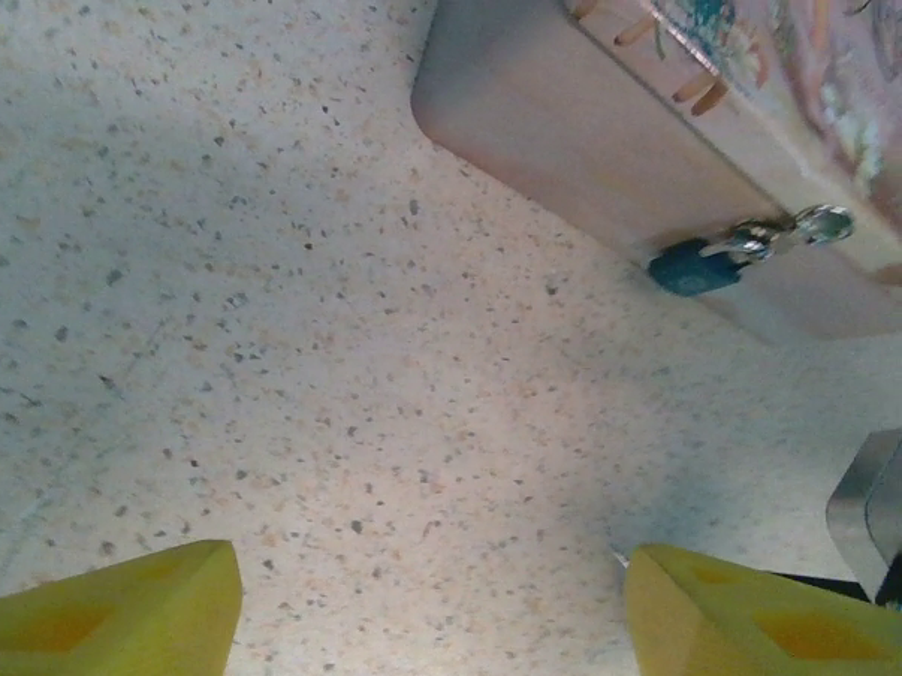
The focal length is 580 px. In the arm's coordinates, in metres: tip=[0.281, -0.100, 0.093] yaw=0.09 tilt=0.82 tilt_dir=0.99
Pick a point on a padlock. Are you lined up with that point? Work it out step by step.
Padlock: at (688, 265)
Spot straight below the gripper: (268, 514)
Error right in the picture ≈ 0.145 m
Error up in the picture ≈ 0.085 m
Picture right, in the arm's axes = (cos(yaw), sin(yaw)) = (cos(0.09), sin(0.09)) = (0.996, 0.090)
Picture up, in the arm's axes = (-sin(yaw), cos(yaw)) = (-0.090, 0.996)
Move = error right * picture right + error up * picture up = 0.145 * (0.996, 0.090) + 0.085 * (-0.090, 0.996) = (0.137, 0.098) m
Target = tip + move = (0.281, -0.100) + (0.137, 0.098) = (0.418, -0.002) m
Distance to move = sqrt(0.137^2 + 0.098^2) = 0.168 m
Lined up (within 0.02 m)? 0.168 >= 0.02, so no
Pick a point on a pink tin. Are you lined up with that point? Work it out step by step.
Pink tin: at (588, 133)
Spot straight below the gripper: (268, 514)
Error right in the picture ≈ 0.078 m
Error up in the picture ≈ 0.112 m
Picture right, in the arm's axes = (cos(yaw), sin(yaw)) = (cos(0.09), sin(0.09)) = (0.996, 0.090)
Picture up, in the arm's axes = (-sin(yaw), cos(yaw)) = (-0.090, 0.996)
Move = error right * picture right + error up * picture up = 0.078 * (0.996, 0.090) + 0.112 * (-0.090, 0.996) = (0.068, 0.119) m
Target = tip + move = (0.281, -0.100) + (0.068, 0.119) = (0.349, 0.019) m
Distance to move = sqrt(0.068^2 + 0.119^2) = 0.137 m
Lined up (within 0.02 m)? 0.137 >= 0.02, so no
